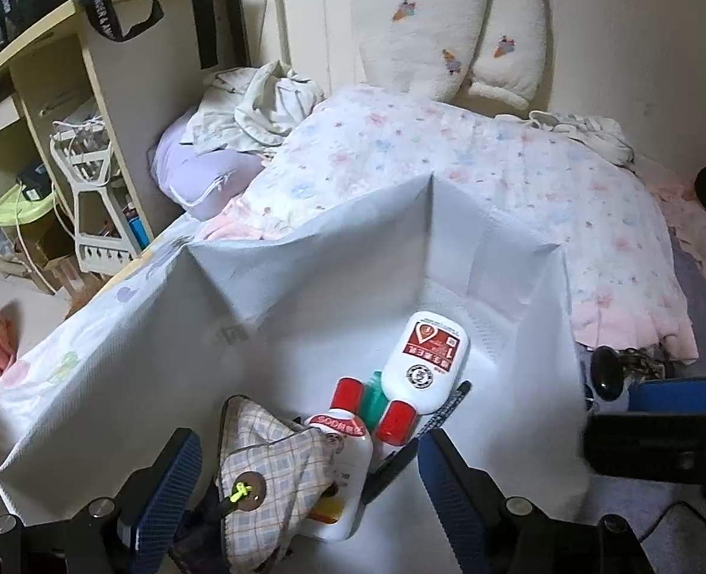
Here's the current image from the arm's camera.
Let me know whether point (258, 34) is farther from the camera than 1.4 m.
no
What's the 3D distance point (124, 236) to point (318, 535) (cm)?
61
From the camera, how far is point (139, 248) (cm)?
59
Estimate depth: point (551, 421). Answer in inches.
6
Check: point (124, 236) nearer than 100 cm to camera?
yes
